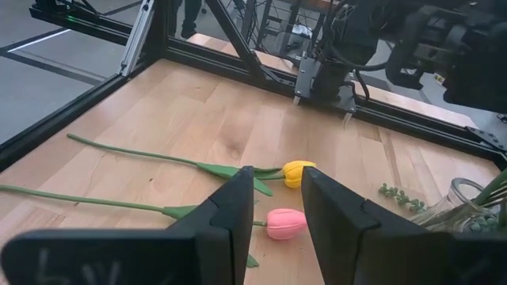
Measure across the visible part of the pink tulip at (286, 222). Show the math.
Actual size ≈ 3.3 cm
Edges: (286, 208), (286, 239)
Size in the image = 239 - 208 = 31 px
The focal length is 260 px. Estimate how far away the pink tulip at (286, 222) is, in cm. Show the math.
Distance from the camera = focal length * actual size / size in the image = 260 * 3.3 / 31 = 27.7 cm
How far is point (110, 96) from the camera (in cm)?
40.8
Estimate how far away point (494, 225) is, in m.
0.269
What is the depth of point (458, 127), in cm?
54.8
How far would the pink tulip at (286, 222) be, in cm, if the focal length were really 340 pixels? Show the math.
Distance from the camera = focal length * actual size / size in the image = 340 * 3.3 / 31 = 36.2 cm
